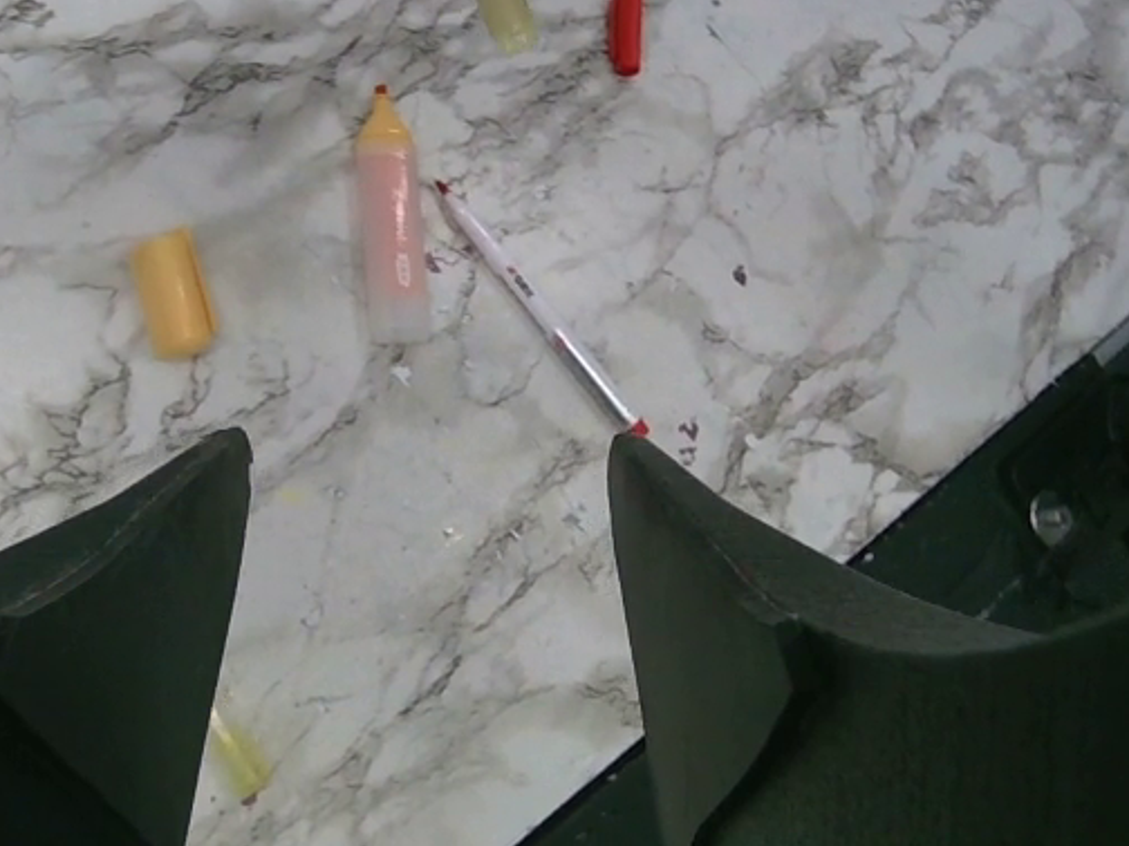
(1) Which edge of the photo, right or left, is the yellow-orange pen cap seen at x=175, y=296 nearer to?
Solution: left
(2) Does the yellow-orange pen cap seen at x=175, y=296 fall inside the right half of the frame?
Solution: no
